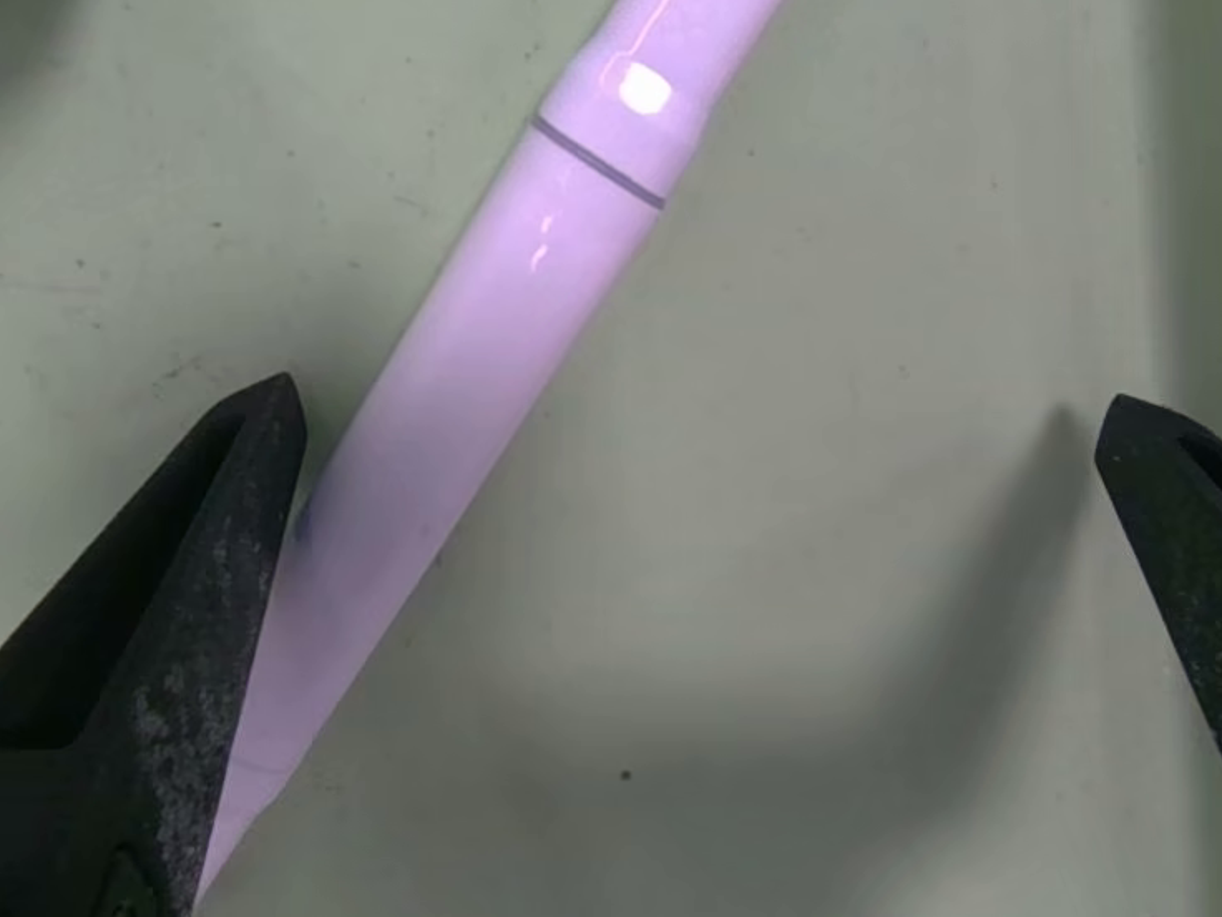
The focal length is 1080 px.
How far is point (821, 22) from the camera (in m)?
0.116
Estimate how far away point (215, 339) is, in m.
0.125
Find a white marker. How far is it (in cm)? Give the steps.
Location: (548, 235)
Endpoints: (413, 320), (539, 395)
Size in the image = sqrt((539 - 413)^2 + (395 - 320)^2) = 147 px
Actual size ≈ 1.6 cm
Depth = focal length * actual size / size in the image = 1080 * 1.6 / 147 = 11.8 cm
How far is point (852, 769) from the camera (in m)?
0.153
